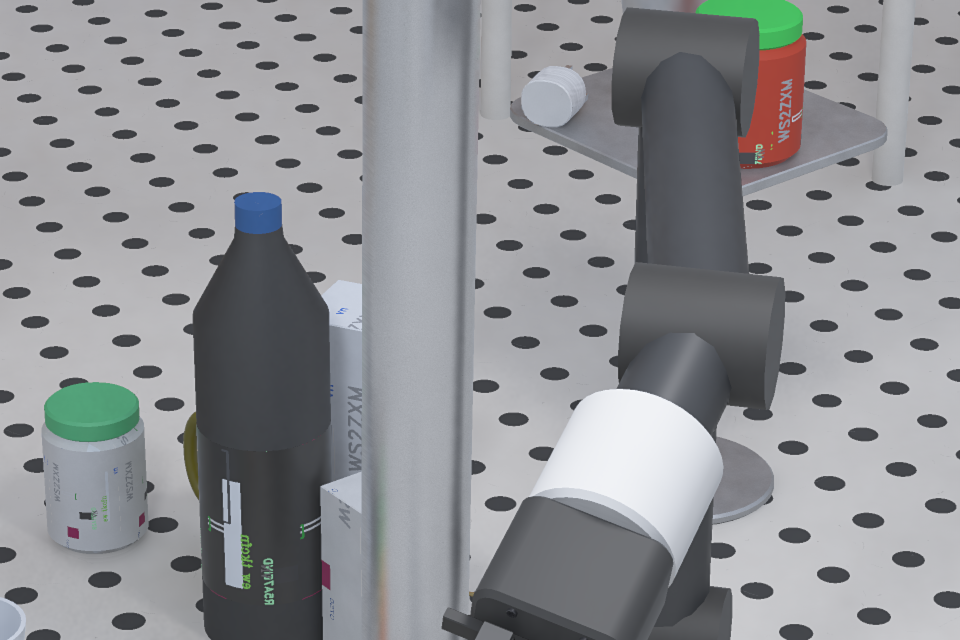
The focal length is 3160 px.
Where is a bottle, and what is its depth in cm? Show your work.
Position in the image: (262, 434)
Edge pixels: (196, 417), (330, 415)
Size in pixels = √((330 − 196)² + (417 − 415)²) = 134 px
True size ≈ 8.7 cm
Depth = focal length × true size / size in pixels = 3160 × 8.7 / 134 = 205.2 cm
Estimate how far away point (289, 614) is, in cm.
208.7
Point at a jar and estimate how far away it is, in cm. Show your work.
Position in the image: (94, 468)
Edge pixels: (90, 382), (100, 553)
Size in pixels = √((100 − 90)² + (553 − 382)²) = 171 px
True size ≈ 12.0 cm
Depth = focal length × true size / size in pixels = 3160 × 12.0 / 171 = 221.8 cm
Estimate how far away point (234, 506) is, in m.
2.05
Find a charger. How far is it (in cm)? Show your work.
Position in the image: (553, 96)
Edge pixels: (529, 119), (577, 74)
Size in pixels = √((577 − 529)² + (119 − 74)²) = 66 px
True size ≈ 4.5 cm
Depth = focal length × true size / size in pixels = 3160 × 4.5 / 66 = 215.5 cm
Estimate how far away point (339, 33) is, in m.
3.15
